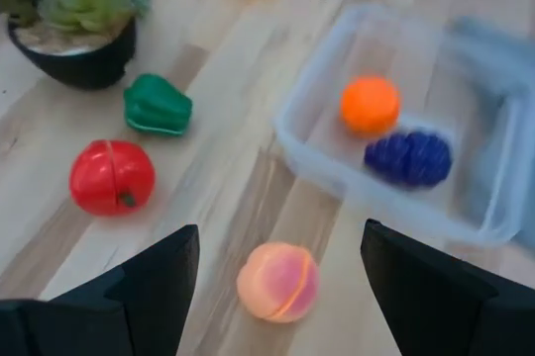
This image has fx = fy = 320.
**Question:** If the orange toy fruit at (277, 280) were pushed straight away from the red fruit at (112, 174), which way would it move from the camera's view, left or right?
**Answer:** right

**Question:** To move the view from the red fruit at (112, 174) over to the orange toy fruit at (277, 280), should the camera pan left or right?
**Answer:** right

